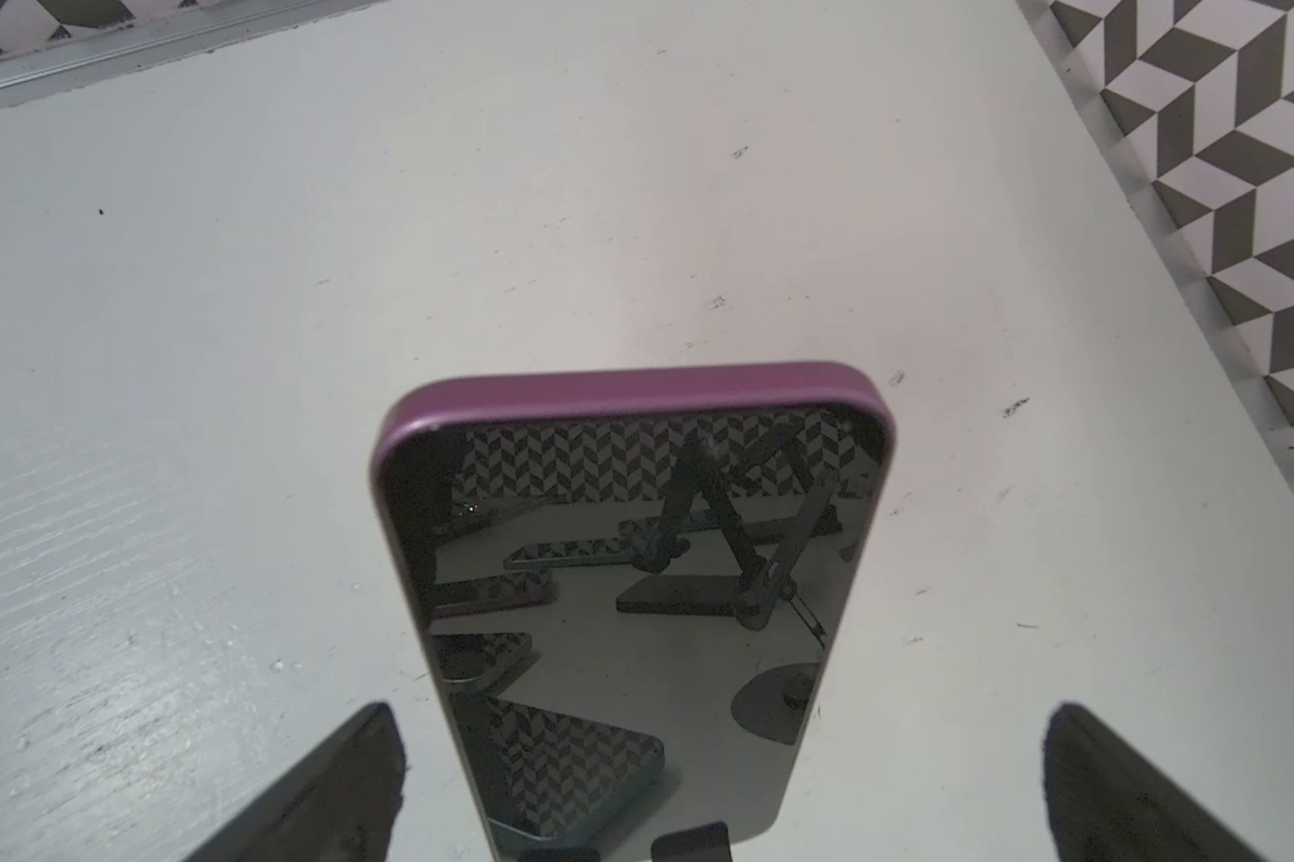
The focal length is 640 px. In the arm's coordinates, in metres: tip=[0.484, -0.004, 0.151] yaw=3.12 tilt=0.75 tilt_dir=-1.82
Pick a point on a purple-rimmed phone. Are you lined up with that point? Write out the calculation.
Purple-rimmed phone: pixel (742, 454)
Spot straight below the gripper: (668, 701)
Gap right in the image: about 0.003 m
Gap up in the image: about 0.037 m
Image right, in the arm's axes = (cos(yaw), sin(yaw)) = (cos(3.12), sin(3.12)) = (-1.000, 0.022)
Image up, in the arm's axes = (-sin(yaw), cos(yaw)) = (-0.022, -1.000)
Move = gap right * image right + gap up * image up = 0.003 * (-1.000, 0.022) + 0.037 * (-0.022, -1.000) = (-0.004, -0.037) m
Target = tip + move = (0.484, -0.004) + (-0.004, -0.037) = (0.480, -0.041) m
Length of the move = sqrt((-0.004)^2 + (-0.037)^2) = 0.037 m
Lined up (within 0.02 m)? 0.037 >= 0.02, so no
